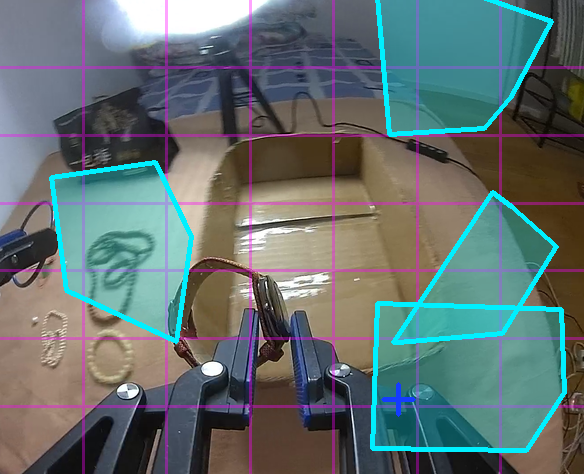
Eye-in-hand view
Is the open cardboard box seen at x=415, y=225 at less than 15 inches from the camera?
yes

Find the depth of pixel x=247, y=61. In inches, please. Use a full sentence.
Pixel x=247, y=61 lies at roughly 34.9 inches from the camera.

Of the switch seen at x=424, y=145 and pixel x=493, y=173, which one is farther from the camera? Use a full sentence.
Ranking pixel x=493, y=173 and the switch seen at x=424, y=145 by depth, the farther comes out as pixel x=493, y=173.

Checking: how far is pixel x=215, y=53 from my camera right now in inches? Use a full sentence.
The distance between the lens and pixel x=215, y=53 is 12.0 inches.

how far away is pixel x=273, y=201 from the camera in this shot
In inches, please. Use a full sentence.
The distance from the camera to pixel x=273, y=201 is 12.5 inches.

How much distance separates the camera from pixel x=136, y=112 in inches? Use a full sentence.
From the look of it, pixel x=136, y=112 is 13.0 inches from the camera.

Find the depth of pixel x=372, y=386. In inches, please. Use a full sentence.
The z-distance from the camera to pixel x=372, y=386 is 2.7 inches.

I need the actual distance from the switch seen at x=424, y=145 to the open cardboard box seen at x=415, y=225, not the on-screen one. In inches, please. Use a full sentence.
Between the switch seen at x=424, y=145 and the open cardboard box seen at x=415, y=225, the distance is 9.5 inches.

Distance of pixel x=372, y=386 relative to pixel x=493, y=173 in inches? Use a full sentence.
As the crow flies, pixel x=493, y=173 to pixel x=372, y=386 is 47.0 inches.

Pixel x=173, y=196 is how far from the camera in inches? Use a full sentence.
In camera coordinates, pixel x=173, y=196 has a depth of 14.1 inches.

